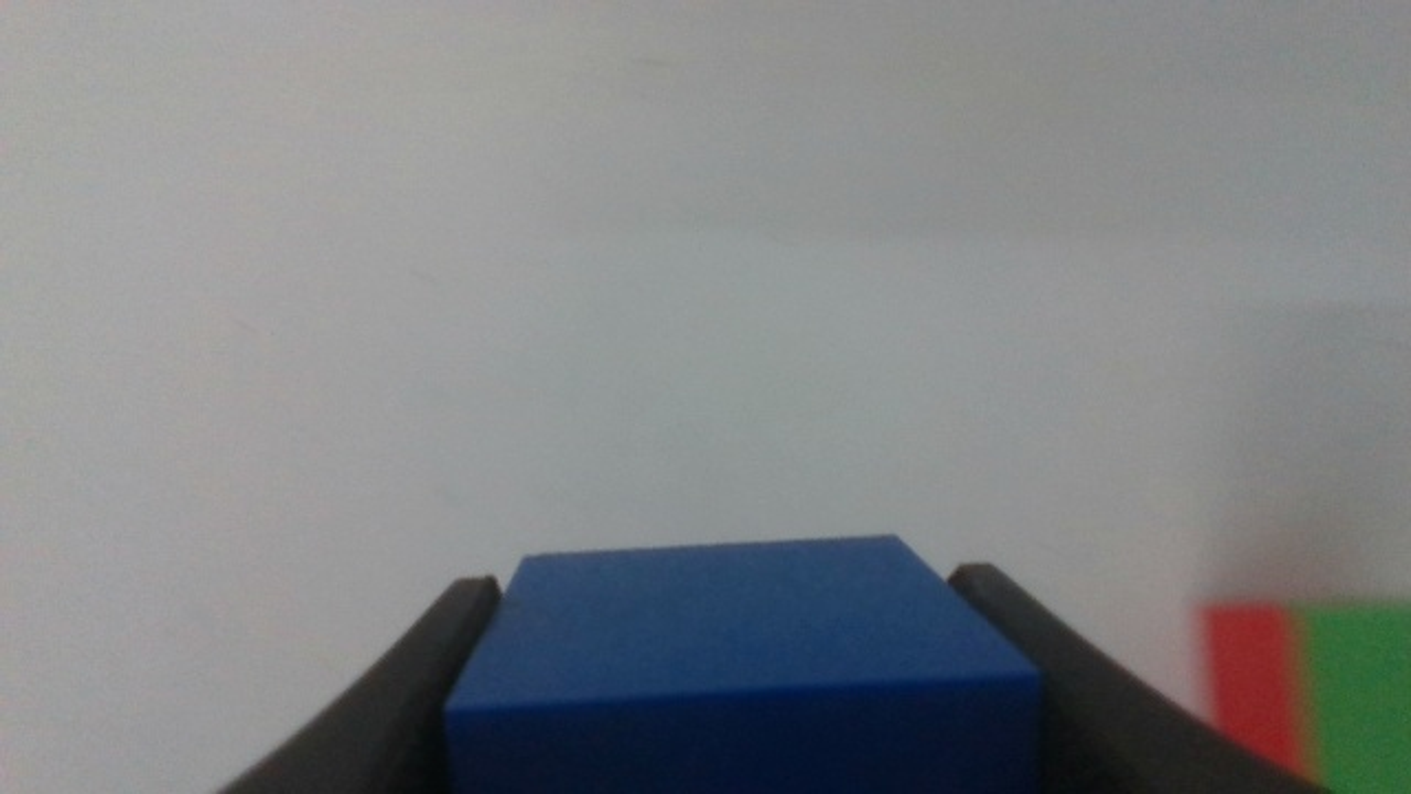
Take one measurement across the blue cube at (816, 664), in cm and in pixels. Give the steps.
Actual size ≈ 5.5 cm
Edge pixels: (468, 664), (1030, 664)
Apparent size = 1030 - 468 = 562 px
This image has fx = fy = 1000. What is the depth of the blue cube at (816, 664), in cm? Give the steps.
Depth = focal length * actual size / apparent size = 1000 * 5.5 / 562 = 9.8 cm
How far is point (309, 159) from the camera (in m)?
0.316
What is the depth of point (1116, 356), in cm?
33.1
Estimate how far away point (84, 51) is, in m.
0.317
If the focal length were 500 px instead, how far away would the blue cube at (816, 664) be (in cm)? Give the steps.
Depth = focal length * actual size / apparent size = 500 * 5.5 / 562 = 4.9 cm
